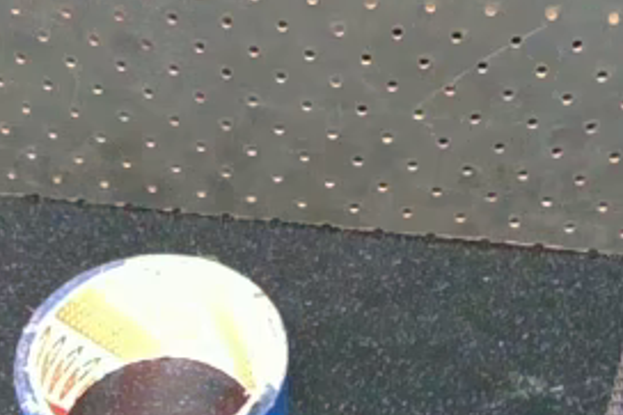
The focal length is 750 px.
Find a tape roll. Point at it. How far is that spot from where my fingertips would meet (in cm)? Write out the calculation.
Where the fingertips would meet: pixel (268, 366), depth ≈ 9.9 cm
Tape roll: pixel (156, 308), depth ≈ 27.9 cm
Ahead = object depth − fingertip depth = 27.9 − 9.9 = 18.0 cm
Right of the fingertips ≈ -4.1 cm
Down from the fingertips ≈ 3.4 cm
Distance = √(ahead² + right² + down²) = √(18.0² + (-4.1)² + 3.4²) = 18.8 cm
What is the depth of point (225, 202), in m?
0.38
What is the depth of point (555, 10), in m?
0.31
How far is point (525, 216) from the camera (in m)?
0.35
